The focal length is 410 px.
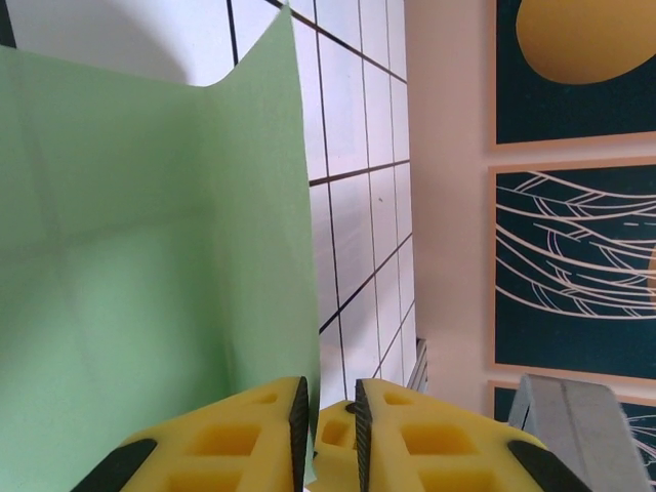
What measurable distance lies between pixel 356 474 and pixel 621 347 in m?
0.615

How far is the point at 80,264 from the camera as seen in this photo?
0.386 feet

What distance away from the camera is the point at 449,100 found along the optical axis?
591mm

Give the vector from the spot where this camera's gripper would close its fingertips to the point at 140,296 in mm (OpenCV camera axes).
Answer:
(-65, -18, 45)

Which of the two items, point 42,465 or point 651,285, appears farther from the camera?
point 651,285

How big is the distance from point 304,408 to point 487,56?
60.8cm

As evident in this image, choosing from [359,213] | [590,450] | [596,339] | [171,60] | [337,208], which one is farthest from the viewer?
[596,339]

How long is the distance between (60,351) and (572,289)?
2.153 ft

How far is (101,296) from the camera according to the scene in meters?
0.125

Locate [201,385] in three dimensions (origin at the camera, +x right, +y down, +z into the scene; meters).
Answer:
(-0.052, 0.057, 0.167)

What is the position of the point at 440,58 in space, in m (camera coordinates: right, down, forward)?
(0.165, -0.273, 0.581)

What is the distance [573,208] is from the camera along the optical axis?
1.876ft

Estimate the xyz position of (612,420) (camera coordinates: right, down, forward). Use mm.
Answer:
(74, 45, 104)

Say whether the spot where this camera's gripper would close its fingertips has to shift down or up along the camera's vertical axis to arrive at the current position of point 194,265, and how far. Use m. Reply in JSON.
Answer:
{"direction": "up", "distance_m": 0.027}

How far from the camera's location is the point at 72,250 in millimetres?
115

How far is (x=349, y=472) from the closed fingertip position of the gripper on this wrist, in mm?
79

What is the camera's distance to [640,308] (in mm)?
573

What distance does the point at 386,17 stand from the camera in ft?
1.417

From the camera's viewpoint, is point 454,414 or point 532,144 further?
point 532,144

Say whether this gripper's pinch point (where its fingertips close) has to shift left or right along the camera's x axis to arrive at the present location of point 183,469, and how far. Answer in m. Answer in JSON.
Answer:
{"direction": "left", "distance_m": 0.021}

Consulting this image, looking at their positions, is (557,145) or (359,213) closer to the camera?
(359,213)

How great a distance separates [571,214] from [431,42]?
0.318 m

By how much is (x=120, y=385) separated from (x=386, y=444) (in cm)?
10.4

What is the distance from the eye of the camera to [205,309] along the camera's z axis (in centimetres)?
16.9

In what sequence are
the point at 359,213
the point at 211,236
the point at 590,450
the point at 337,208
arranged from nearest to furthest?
the point at 590,450, the point at 211,236, the point at 337,208, the point at 359,213

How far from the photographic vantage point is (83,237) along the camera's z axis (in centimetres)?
11.9
